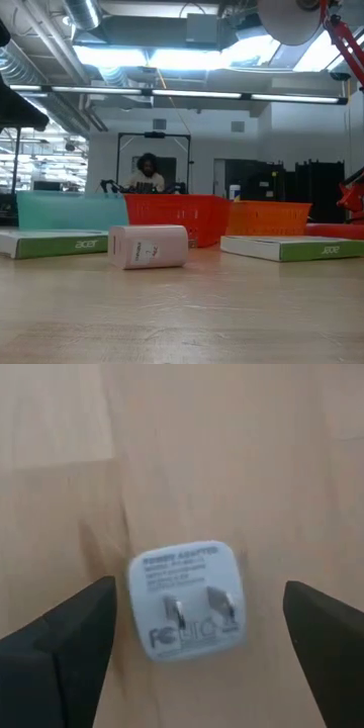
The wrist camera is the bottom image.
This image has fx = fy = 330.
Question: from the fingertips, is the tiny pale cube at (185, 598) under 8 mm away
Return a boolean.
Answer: False

